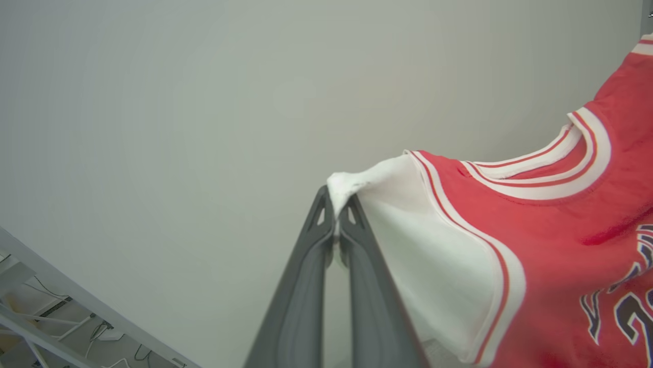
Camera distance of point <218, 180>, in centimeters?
It's roughly 36.0 cm from the lens.
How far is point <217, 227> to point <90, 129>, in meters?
Approximately 0.207 m.
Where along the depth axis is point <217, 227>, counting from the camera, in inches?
Looks like 15.3 in.
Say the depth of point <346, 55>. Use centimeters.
The camera is 33.3 cm from point <346, 55>.
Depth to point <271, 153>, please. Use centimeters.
It's roughly 36.1 cm from the lens.
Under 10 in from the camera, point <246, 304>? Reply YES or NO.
NO
